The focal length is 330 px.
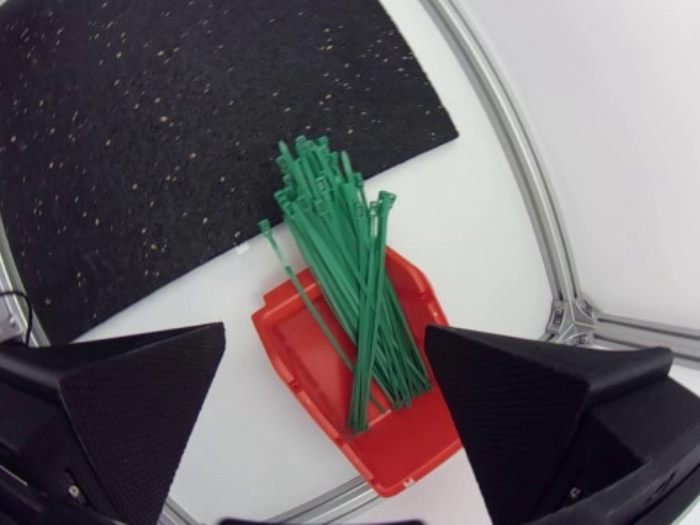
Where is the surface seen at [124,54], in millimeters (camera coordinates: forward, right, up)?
(272, -269, 250)

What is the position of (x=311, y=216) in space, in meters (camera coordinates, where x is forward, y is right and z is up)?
(0.267, -0.031, 0.037)

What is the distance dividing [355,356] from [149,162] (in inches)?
12.50

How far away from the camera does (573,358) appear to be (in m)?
0.058

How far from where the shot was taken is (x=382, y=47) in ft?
1.197

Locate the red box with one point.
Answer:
(299, 363)

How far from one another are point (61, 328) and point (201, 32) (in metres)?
0.394

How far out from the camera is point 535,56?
335 millimetres

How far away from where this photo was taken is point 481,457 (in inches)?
3.11

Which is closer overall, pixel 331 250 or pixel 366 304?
pixel 331 250

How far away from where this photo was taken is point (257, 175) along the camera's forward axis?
0.333 metres

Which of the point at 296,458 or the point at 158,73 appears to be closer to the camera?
the point at 158,73

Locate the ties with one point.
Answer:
(343, 263)

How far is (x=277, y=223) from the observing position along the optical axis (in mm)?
346

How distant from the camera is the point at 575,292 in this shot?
1.516ft

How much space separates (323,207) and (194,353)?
19.5 cm

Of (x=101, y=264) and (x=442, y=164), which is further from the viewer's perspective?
(x=442, y=164)

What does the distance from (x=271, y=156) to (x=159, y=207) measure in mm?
134

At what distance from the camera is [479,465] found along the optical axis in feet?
0.263
